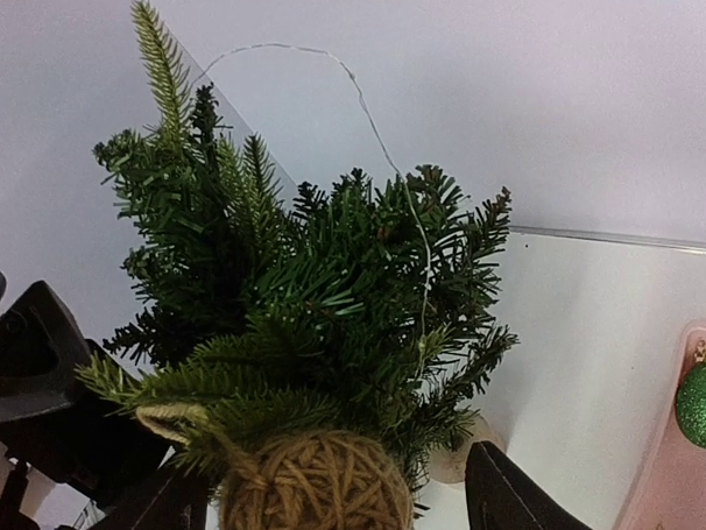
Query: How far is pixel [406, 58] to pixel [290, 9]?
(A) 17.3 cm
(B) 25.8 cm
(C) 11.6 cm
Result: (A)
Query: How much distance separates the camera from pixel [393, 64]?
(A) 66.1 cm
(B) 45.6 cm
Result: (B)
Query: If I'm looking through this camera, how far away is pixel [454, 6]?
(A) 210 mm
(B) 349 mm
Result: (B)
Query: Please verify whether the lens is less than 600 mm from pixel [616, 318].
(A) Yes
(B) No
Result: (A)
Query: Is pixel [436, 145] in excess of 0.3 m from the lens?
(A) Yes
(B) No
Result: (A)
